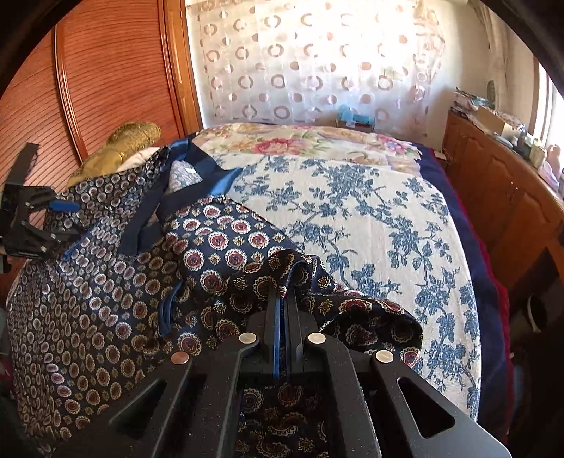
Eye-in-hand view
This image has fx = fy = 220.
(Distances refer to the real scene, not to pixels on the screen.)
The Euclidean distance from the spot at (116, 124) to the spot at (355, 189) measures 42 inches.
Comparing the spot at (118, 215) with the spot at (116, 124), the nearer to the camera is the spot at (118, 215).
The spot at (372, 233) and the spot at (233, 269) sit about 5 inches from each other.
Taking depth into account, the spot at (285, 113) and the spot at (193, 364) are 80 inches apart.
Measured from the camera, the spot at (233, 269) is 6 inches away.
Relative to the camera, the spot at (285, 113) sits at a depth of 68 inches.
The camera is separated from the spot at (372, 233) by 7 inches.
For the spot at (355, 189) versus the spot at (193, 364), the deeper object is the spot at (355, 189).
